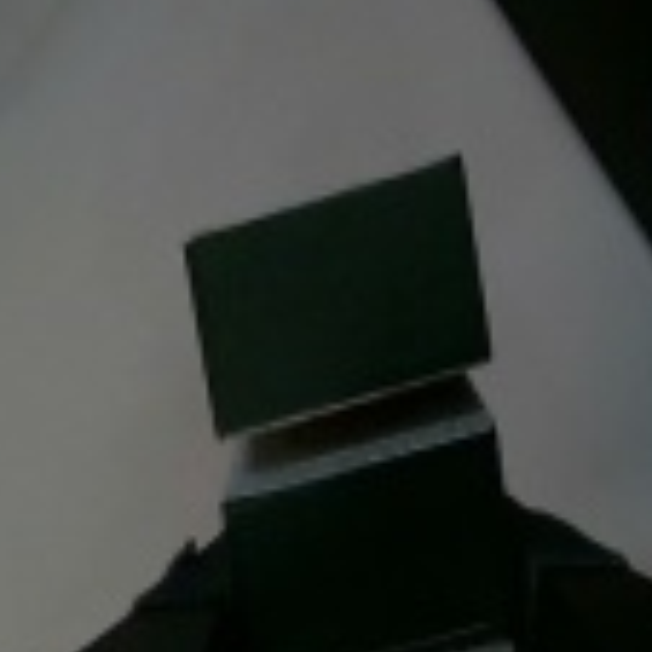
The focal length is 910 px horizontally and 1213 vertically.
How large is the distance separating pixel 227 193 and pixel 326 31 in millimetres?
50

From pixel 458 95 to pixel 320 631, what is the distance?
0.19m

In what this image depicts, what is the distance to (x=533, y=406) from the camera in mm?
259

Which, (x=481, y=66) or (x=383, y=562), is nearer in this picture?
(x=383, y=562)

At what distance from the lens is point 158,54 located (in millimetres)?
315

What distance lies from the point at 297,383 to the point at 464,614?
0.03 m

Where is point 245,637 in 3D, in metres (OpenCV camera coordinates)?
(-0.010, 0.029, 0.110)

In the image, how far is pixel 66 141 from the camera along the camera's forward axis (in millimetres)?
328

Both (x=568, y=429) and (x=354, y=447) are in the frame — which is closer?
(x=354, y=447)

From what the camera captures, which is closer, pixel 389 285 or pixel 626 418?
pixel 389 285

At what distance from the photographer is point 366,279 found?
0.11 m

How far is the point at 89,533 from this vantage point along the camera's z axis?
1.032ft

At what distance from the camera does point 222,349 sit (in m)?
0.11

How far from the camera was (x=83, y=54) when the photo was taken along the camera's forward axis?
328mm

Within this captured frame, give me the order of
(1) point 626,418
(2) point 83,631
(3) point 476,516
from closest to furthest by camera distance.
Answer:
(3) point 476,516 → (1) point 626,418 → (2) point 83,631

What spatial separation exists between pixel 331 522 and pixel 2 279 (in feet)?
0.85

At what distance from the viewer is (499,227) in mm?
267

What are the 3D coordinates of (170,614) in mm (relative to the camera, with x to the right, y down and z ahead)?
(-19, 26, 106)

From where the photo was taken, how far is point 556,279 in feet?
0.85

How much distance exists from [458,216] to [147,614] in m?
0.05

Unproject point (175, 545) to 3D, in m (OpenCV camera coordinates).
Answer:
(-0.051, 0.056, 0.301)

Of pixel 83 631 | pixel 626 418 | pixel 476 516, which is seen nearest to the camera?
pixel 476 516
